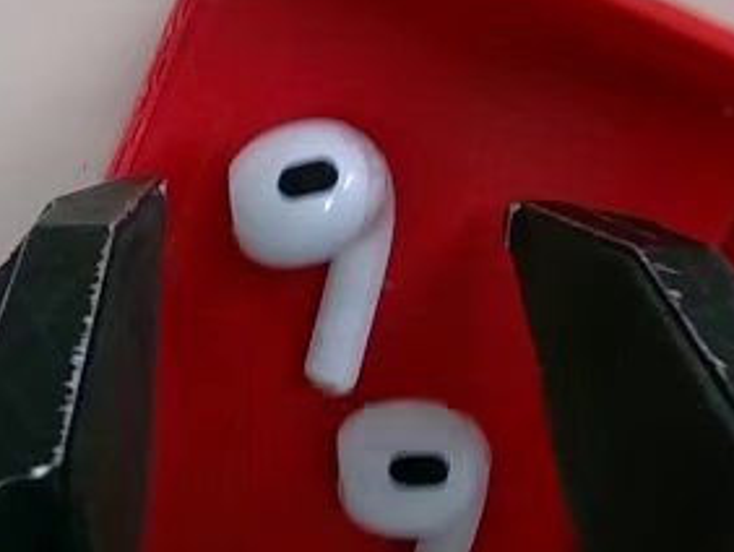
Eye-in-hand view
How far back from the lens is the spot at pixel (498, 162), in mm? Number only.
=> 119
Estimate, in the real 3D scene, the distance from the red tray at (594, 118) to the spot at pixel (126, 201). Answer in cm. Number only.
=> 5.3
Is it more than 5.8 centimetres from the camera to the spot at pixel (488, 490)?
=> yes
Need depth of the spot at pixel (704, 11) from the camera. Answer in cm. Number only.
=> 12.0
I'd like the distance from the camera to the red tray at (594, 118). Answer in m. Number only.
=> 0.118
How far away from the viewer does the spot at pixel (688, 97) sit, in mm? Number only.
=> 117
